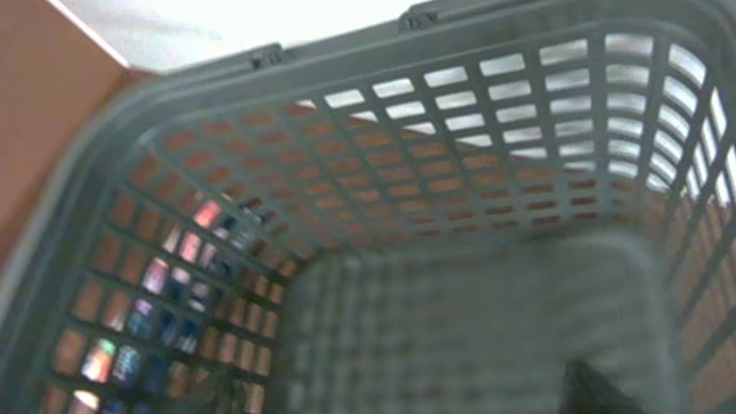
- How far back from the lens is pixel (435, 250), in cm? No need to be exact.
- 51 cm.
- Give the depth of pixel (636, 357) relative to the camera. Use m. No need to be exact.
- 0.39 m.
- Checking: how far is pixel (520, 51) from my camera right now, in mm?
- 299 mm.
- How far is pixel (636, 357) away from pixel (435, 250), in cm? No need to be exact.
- 20 cm.
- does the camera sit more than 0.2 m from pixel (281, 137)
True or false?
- True.
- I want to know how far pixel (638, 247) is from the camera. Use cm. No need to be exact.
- 42 cm.
